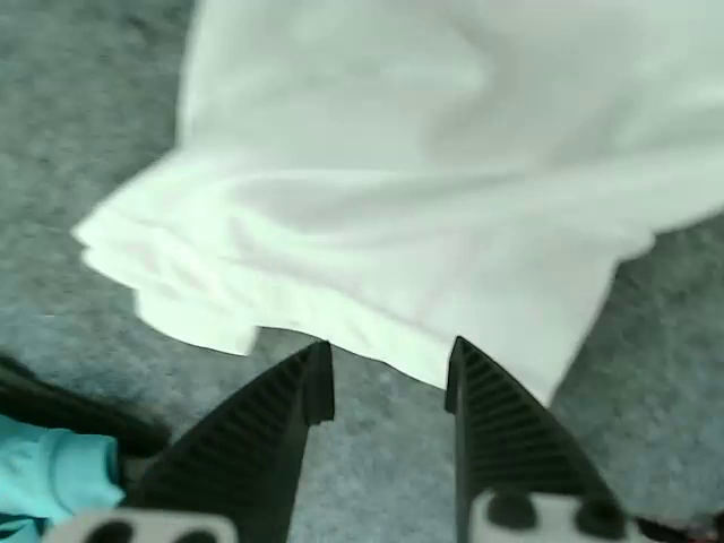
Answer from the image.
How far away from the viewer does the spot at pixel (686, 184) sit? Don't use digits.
One hundred ninety millimetres
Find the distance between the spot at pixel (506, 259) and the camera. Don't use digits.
Two hundred four millimetres
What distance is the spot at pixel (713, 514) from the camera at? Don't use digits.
Two hundred fifty-four millimetres
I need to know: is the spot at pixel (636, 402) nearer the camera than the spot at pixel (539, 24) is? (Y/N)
N
